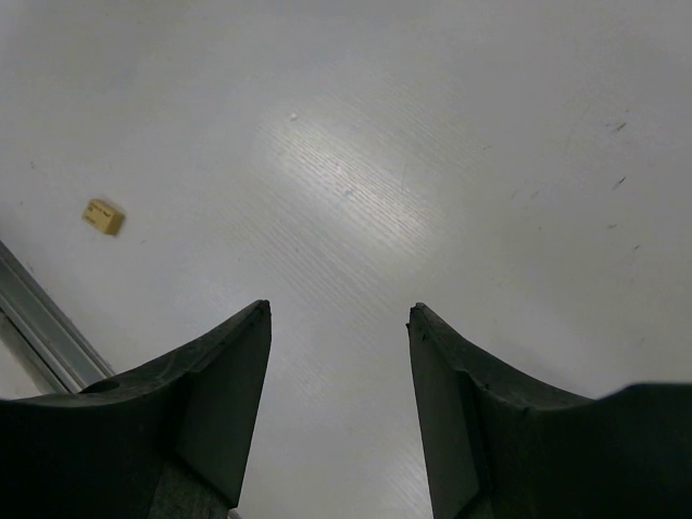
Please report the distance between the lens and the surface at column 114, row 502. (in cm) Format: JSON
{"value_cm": 6.2}
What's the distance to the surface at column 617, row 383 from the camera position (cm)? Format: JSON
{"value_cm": 26.2}
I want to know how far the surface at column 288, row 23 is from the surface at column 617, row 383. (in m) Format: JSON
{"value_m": 0.361}
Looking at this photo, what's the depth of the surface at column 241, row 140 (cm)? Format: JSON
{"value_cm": 35.8}
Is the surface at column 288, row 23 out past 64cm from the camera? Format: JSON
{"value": false}
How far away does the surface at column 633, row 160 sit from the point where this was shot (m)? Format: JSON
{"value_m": 0.268}
